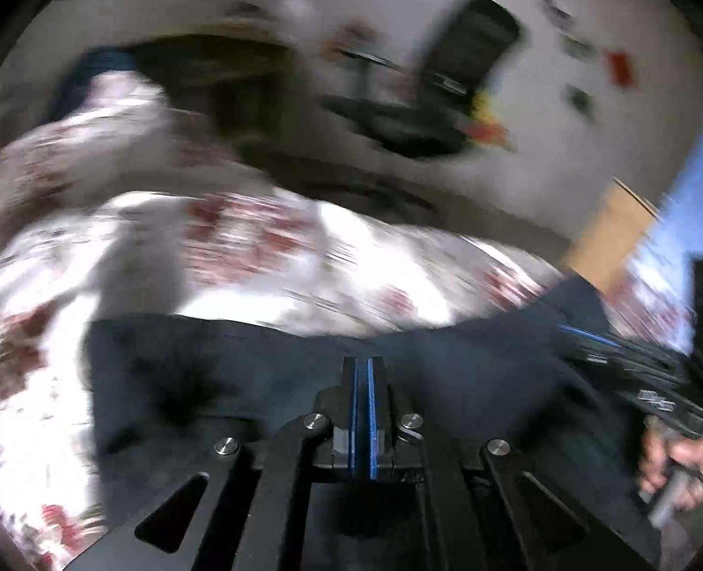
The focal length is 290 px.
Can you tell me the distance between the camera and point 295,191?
1276 millimetres

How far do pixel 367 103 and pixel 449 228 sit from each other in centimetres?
82.3

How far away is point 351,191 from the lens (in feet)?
4.090

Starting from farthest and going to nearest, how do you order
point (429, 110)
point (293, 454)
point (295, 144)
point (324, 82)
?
1. point (295, 144)
2. point (324, 82)
3. point (429, 110)
4. point (293, 454)

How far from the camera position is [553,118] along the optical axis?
126.4 centimetres

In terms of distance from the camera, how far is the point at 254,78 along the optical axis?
124.6 cm

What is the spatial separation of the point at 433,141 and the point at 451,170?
101.7cm

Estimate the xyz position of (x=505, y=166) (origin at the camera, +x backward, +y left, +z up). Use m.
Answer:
(-1.589, -1.044, 0.816)

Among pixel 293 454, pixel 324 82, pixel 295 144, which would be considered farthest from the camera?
pixel 295 144

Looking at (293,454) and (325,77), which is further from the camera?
(325,77)

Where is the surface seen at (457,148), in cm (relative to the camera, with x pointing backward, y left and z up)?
(-80.7, -34.8, 45.3)

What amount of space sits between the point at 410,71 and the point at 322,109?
950mm

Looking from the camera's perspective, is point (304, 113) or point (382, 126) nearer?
point (382, 126)

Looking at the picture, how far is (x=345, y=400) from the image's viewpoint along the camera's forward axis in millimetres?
90

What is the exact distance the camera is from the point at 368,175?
1613mm

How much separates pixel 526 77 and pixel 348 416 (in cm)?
198.4

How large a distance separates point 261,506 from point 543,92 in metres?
2.089

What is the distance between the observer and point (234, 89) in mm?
1281

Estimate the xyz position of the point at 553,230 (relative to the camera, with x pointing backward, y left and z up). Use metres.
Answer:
(-1.882, -1.681, 0.464)

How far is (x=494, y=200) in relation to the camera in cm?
178.7

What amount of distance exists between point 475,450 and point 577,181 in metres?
2.410

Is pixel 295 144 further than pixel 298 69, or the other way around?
pixel 295 144

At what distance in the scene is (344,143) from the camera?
1585 millimetres
